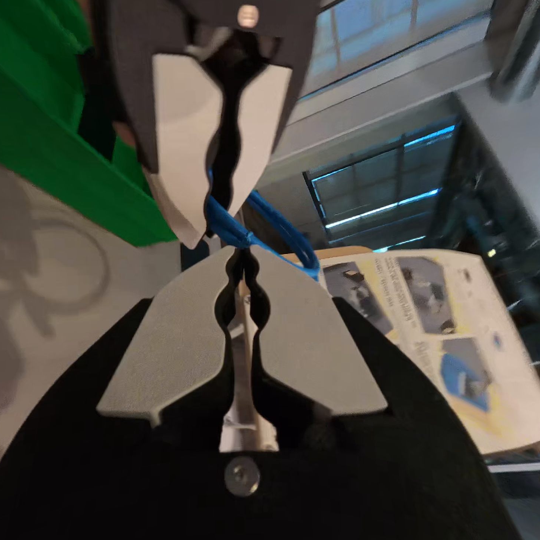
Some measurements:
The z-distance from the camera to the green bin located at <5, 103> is 22 centimetres.
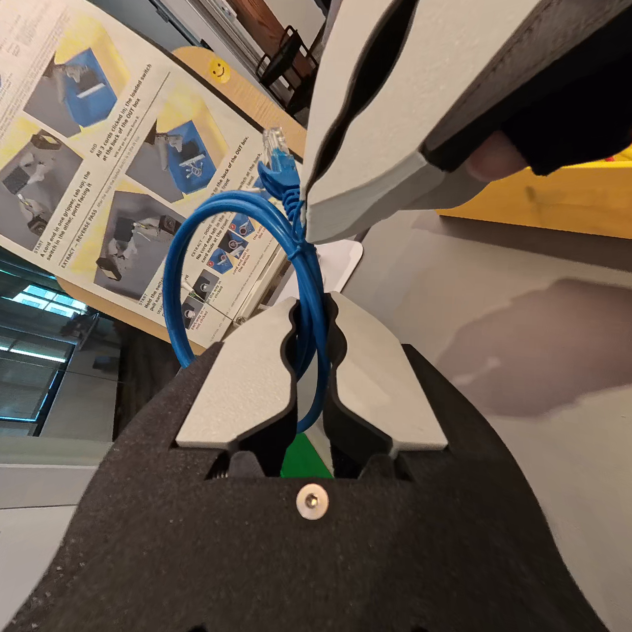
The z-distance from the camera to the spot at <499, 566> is 4 centimetres.
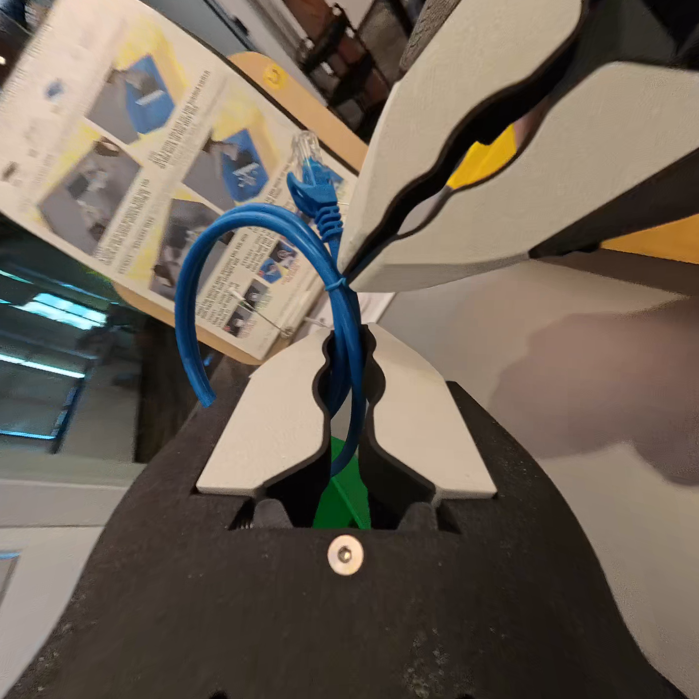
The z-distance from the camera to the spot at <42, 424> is 336 centimetres.
